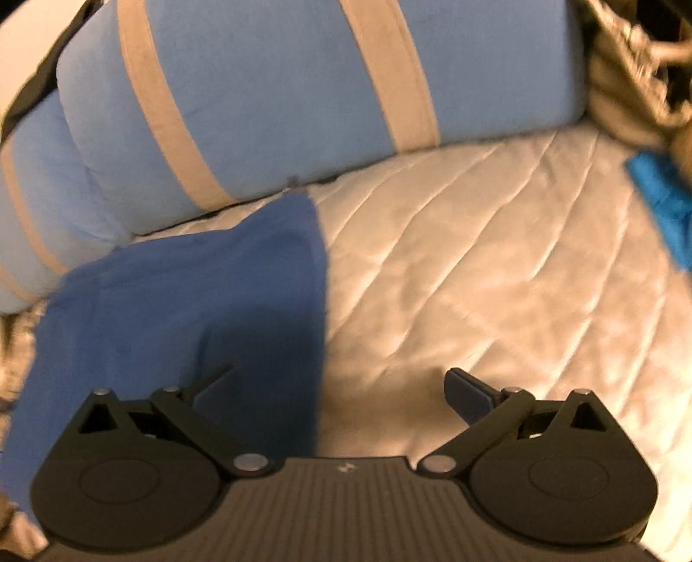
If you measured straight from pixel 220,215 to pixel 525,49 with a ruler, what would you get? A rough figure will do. roughly 35cm
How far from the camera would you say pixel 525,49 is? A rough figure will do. The depth is 17cm.
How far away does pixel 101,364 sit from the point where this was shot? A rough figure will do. It's 23cm away.
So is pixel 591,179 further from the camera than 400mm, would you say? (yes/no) No.
